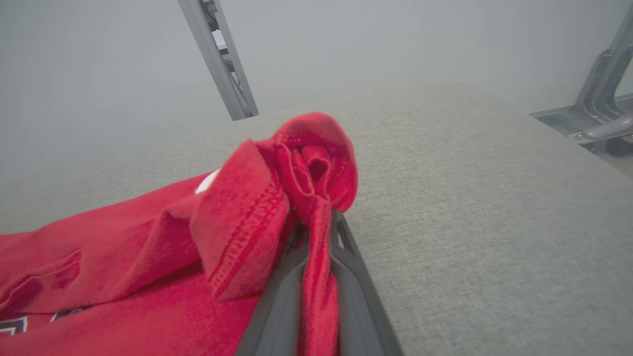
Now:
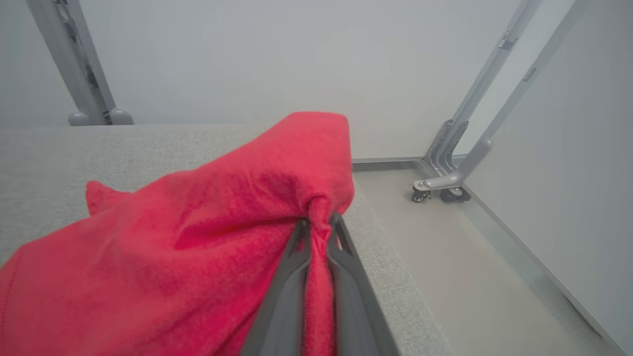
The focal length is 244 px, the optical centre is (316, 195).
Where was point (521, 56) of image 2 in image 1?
out of view
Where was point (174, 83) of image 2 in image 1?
[298, 81]
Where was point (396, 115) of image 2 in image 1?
[530, 59]
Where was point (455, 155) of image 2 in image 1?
[618, 97]
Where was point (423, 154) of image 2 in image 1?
[572, 102]
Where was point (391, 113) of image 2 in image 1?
[524, 58]
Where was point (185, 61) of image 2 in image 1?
[306, 57]
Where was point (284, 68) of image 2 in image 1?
[395, 37]
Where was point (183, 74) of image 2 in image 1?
[305, 70]
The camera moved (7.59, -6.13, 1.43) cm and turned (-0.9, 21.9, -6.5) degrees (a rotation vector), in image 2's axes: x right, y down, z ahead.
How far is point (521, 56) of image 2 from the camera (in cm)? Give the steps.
Same point in image 1: out of view, so can't triangulate
Depth by eye ≈ 66.2 cm
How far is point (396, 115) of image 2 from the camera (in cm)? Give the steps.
Same point in image 1: (530, 59)
Lens distortion: too large to triangulate
Depth by eye ≈ 73.8 cm
